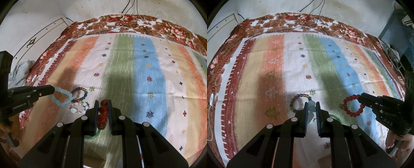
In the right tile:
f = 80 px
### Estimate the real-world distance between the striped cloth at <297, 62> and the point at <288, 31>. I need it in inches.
12.2 in.

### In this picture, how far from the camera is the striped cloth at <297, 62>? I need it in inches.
12.2 in.

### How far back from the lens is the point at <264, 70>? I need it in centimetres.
25.5 cm.

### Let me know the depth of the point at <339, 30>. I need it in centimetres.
64.1 cm.

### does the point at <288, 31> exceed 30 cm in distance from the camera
Yes.

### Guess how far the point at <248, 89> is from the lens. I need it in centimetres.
20.4 cm.

